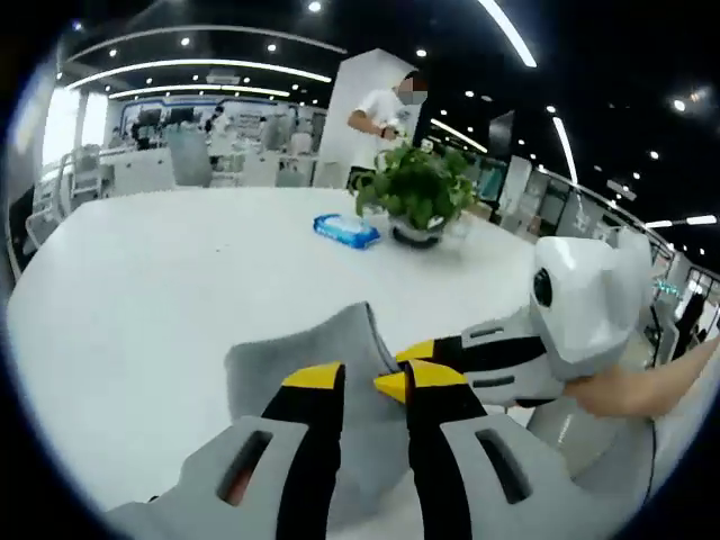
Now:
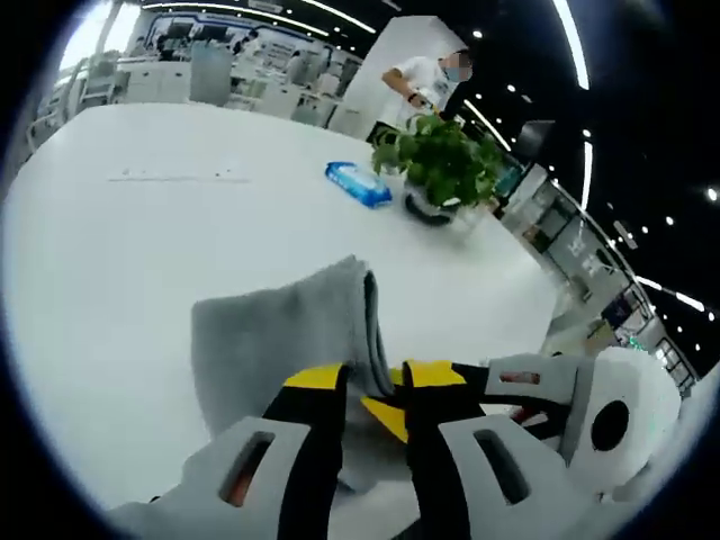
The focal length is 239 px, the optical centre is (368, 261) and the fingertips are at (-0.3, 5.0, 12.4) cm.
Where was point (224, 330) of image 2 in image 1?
[256, 367]
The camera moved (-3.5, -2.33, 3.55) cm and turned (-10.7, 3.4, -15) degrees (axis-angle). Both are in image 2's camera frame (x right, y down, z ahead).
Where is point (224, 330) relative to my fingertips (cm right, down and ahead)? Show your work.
In image 1: (256, 367)
Lens distortion: too large to triangulate
Estimated depth ≈ 17.2 cm
Right of the camera ≈ -12.4 cm
Down from the camera ≈ 5.9 cm
From the fingertips = (right, down, depth) − fingertips = (-12.4, 5.9, 17.2) − (-0.3, 5.0, 12.4) = (-12.1, 0.9, 4.8) cm
Is that point where the fingertips would close? no
